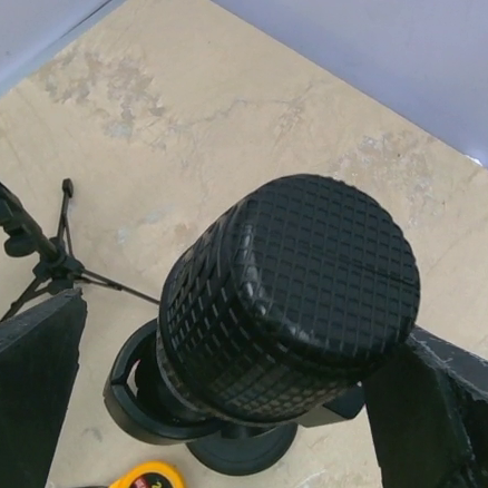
Query: The black microphone at (291, 292) — left of the gripper or not? Return a boolean.
Result: False
